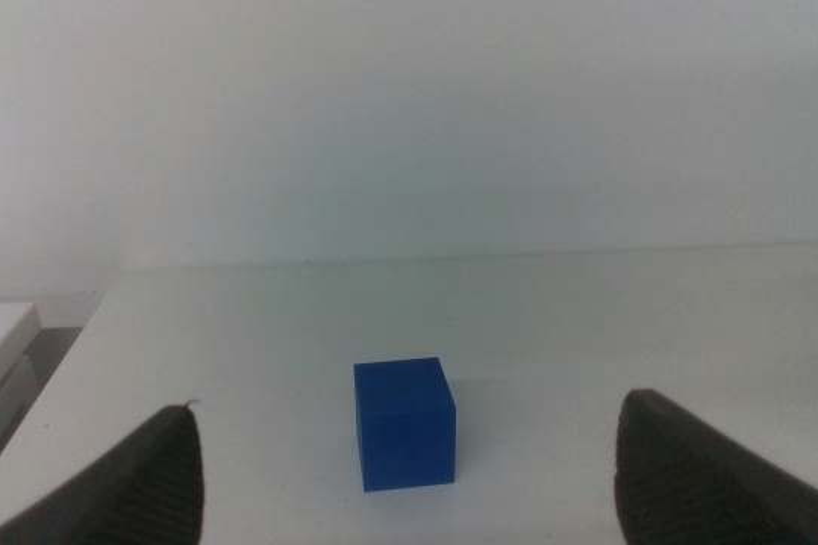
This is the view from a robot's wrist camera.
How far is it, along the gripper's heading, from the fingertips to the blue cube at (405, 421)?
[1] 39.5 cm
[2] 20.0 cm
Answer: [2]
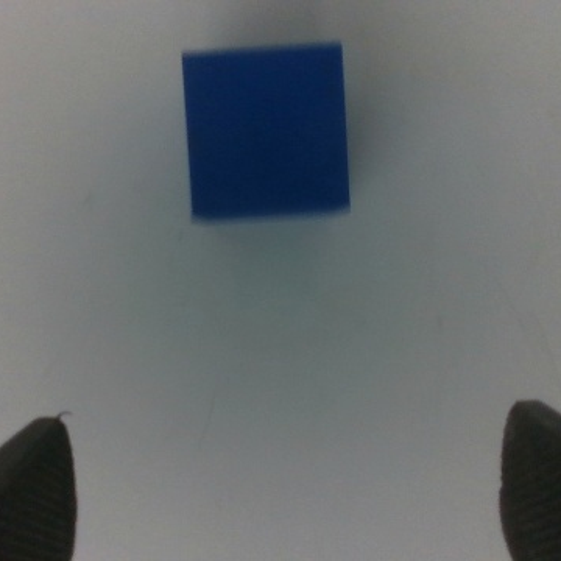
How far is it, along the gripper's heading, from the fingertips to the blue cube at (265, 128)?
[1] 6.3 cm
[2] 11.9 cm
[3] 22.3 cm
Answer: [2]
